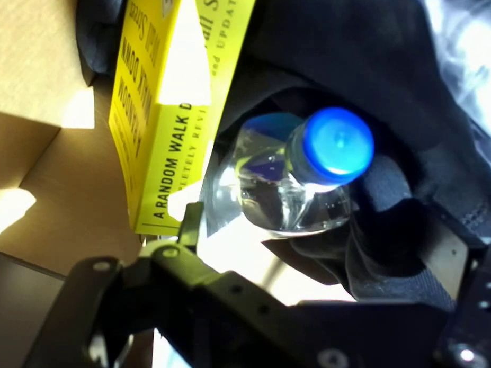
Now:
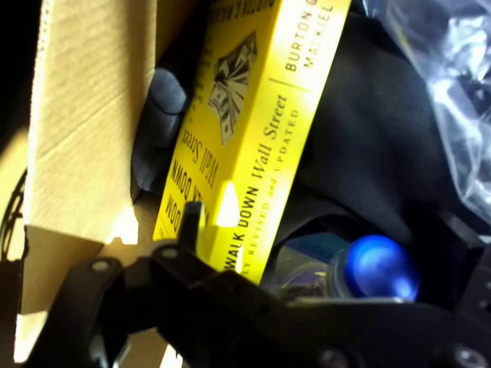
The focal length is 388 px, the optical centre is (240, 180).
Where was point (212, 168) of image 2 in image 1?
[155, 45]
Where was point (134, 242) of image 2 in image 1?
[91, 126]
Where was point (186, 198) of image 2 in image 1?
[134, 80]
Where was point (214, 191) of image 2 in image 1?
[156, 71]
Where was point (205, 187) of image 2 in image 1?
[149, 67]
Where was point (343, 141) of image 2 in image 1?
[291, 13]
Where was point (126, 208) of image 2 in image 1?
[79, 92]
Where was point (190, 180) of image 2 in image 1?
[137, 60]
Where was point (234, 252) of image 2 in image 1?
[179, 135]
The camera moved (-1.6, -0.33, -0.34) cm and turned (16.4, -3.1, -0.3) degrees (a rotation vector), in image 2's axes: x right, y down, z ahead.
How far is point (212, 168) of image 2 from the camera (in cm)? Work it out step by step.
Same point in image 1: (155, 45)
Lens distortion: small
Corrected for the turn = (155, 45) rotated by (-16.4, 3.1, 0.3) degrees = (181, 162)
Disparity in x = 181 - 212 = -31 px
Pixels from centre = 181 - 240 = -59 px
Depth = (focal length * move right - pixels from centre * move ahead) / disparity = (388 * (-1.6) - (-59) * (-0.34)) / (-31) = (-620.8 - 20.06) / (-31) = -640.86 / (-31) = 20.7 cm
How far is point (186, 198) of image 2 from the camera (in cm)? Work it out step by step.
Same point in image 1: (134, 80)
Lens distortion: small
Corrected for the turn = (134, 80) rotated by (-16.4, 3.1, 0.3) degrees = (159, 193)
Disparity in x = 159 - 186 = -27 px
Pixels from centre = 159 - 240 = -81 px
Depth = (focal length * move right - pixels from centre * move ahead) / disparity = (388 * (-1.6) - (-81) * (-0.34)) / (-27) = (-620.8 - 27.54) / (-27) = -648.34 / (-27) = 24.0 cm
